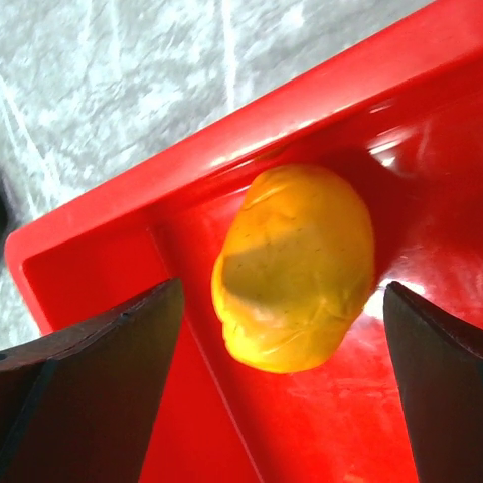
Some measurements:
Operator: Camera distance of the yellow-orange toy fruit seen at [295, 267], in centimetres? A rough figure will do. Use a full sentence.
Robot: The yellow-orange toy fruit seen at [295, 267] lies at roughly 14 cm from the camera.
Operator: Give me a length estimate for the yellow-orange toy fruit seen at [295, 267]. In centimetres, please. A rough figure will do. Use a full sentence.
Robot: The physical length of the yellow-orange toy fruit seen at [295, 267] comes to roughly 8 cm.
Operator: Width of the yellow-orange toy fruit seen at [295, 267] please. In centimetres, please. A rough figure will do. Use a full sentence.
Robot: The yellow-orange toy fruit seen at [295, 267] is approximately 6 cm in width.
